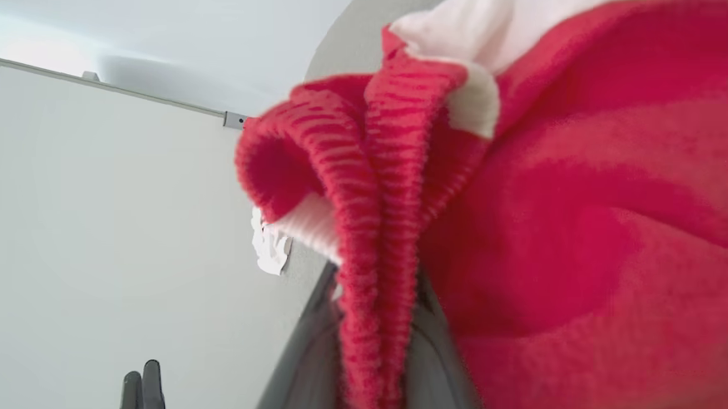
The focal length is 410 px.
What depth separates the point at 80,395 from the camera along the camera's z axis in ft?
2.349

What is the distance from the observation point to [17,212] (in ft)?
2.271

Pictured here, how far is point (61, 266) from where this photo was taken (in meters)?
0.711

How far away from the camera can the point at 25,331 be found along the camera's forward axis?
690 millimetres

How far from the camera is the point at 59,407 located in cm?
70.2

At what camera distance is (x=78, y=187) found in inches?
28.43

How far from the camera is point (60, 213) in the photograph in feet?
2.343

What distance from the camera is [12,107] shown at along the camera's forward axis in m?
0.686
